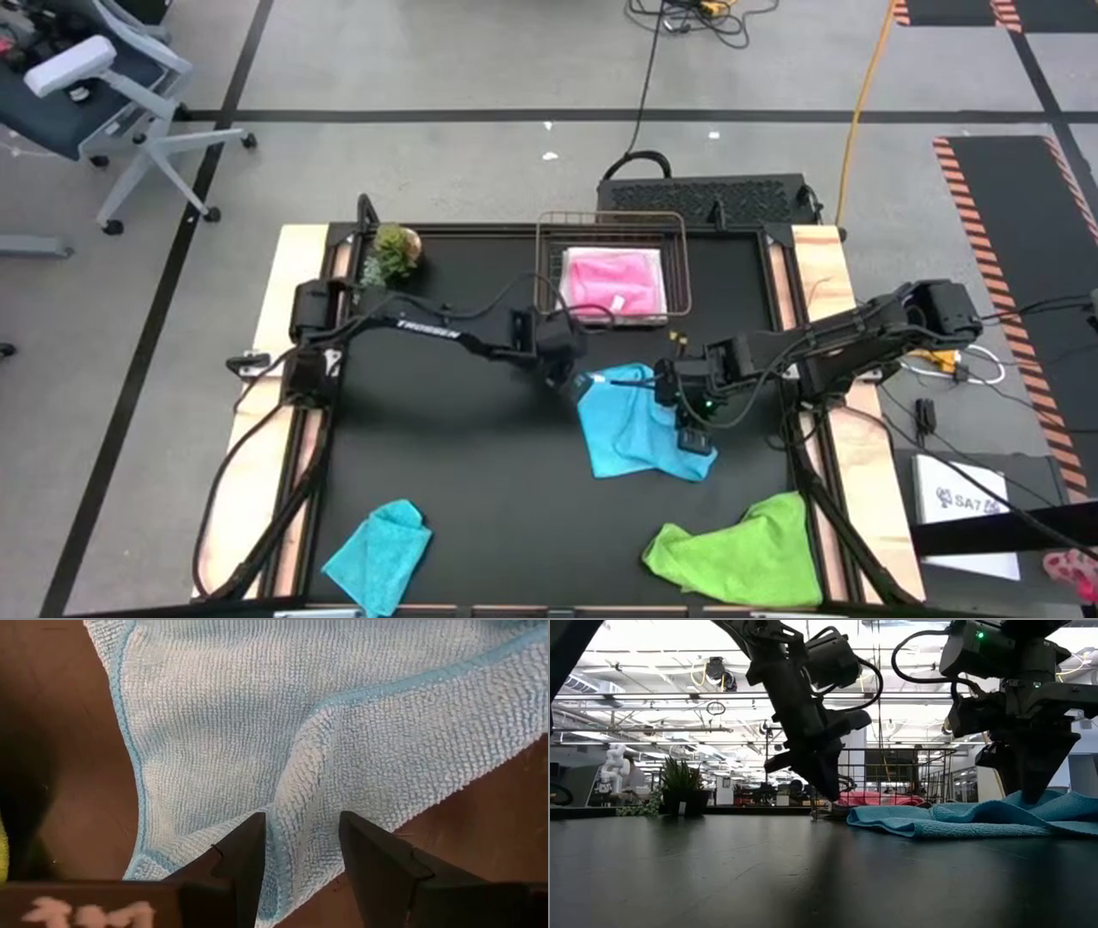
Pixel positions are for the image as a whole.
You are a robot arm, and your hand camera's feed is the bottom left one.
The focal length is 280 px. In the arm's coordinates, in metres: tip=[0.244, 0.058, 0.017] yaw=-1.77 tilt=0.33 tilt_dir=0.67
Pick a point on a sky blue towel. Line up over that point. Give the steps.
Sky blue towel: pixel (300, 803)
Going straight down, the gripper lands at: (303, 820)
Error right in the image ~ -0.001 m
Error up in the image ~ 0.007 m
Image right, in the arm's axes = (cos(yaw), sin(yaw)) = (cos(-1.77), sin(-1.77)) = (-0.198, -0.980)
Image up, in the arm's axes = (-sin(yaw), cos(yaw)) = (0.980, -0.198)
Move = error right * image right + error up * image up = -0.001 * (-0.198, -0.980) + 0.007 * (0.980, -0.198) = (0.007, 0.000) m
Goal = tip + move = (0.244, 0.058) + (0.007, 0.000) = (0.251, 0.058) m
Length of the move = sqrt(0.007**2 + 0.000**2) = 0.007 m
Lined up already (within 0.02 m)? 0.007 < 0.02, so yes
